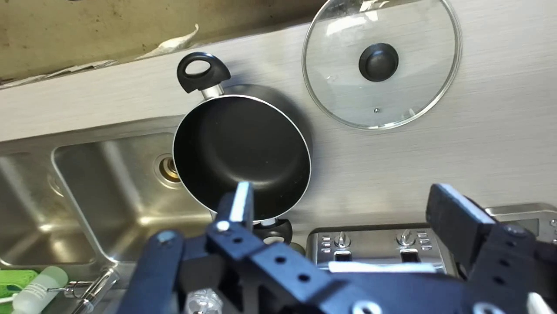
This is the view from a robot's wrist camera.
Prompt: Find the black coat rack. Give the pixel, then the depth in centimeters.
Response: This photo doesn't show any black coat rack.

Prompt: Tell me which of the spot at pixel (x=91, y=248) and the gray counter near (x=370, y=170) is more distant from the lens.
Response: The spot at pixel (x=91, y=248)

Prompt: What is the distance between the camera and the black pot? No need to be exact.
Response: 66 cm

